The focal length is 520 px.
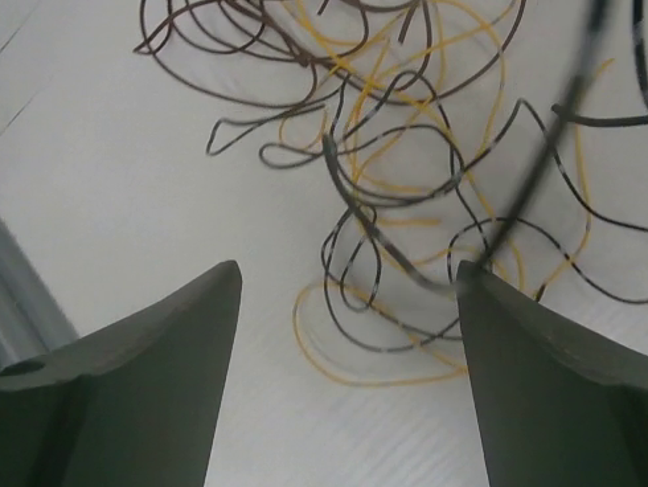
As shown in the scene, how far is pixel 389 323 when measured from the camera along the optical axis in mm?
223

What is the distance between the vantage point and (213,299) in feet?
0.422

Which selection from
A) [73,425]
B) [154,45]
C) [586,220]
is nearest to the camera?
[73,425]

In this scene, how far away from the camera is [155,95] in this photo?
0.270m

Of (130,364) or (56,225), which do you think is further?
(56,225)

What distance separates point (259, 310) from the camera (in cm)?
24.3

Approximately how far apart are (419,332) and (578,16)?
0.485ft

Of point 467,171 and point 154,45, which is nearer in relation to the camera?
point 467,171

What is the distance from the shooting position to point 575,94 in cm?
20.3

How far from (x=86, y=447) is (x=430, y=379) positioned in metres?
0.167

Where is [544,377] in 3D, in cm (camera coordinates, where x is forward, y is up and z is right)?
(8.5, -2.2, 3.7)

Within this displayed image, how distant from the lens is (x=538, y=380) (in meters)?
0.087

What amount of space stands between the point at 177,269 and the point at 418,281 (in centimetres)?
11.9

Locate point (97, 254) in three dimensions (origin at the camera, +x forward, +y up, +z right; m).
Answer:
(0.275, -0.006, -0.119)

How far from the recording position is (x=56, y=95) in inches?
11.51

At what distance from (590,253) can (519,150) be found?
0.050 metres

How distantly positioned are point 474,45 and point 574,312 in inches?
4.72

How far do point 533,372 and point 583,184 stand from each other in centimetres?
13.7

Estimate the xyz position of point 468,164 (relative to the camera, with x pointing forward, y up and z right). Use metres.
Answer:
(0.216, 0.033, 0.062)

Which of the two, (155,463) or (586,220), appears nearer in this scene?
(155,463)

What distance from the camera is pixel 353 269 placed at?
0.229 meters

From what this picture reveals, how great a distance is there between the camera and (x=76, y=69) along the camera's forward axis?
0.289m

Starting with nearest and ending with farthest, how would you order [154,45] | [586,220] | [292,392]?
[586,220] → [292,392] → [154,45]
